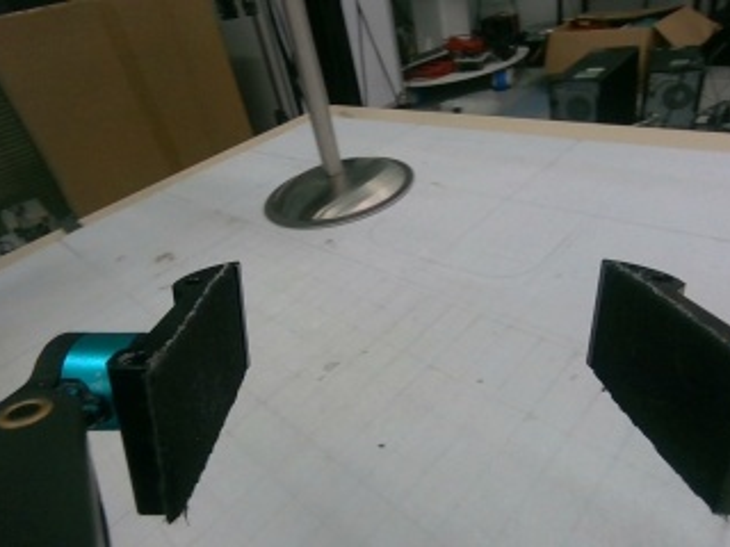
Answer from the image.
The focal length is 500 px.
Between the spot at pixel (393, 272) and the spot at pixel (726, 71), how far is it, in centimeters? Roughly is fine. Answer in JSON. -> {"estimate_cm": 256}
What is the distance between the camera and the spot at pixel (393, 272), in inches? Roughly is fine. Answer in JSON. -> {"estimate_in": 14}
